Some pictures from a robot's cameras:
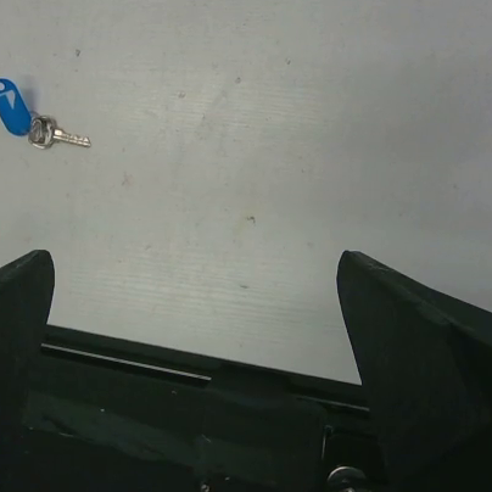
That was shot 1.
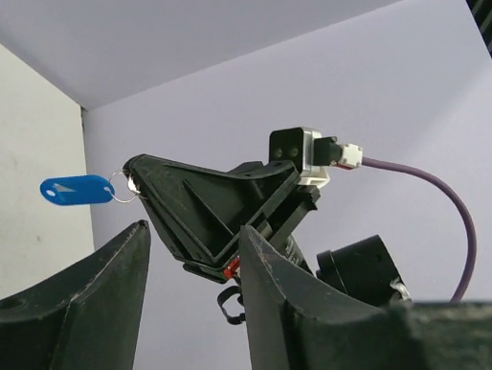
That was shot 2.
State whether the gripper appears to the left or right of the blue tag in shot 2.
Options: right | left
right
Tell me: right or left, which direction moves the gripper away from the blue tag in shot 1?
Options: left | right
right
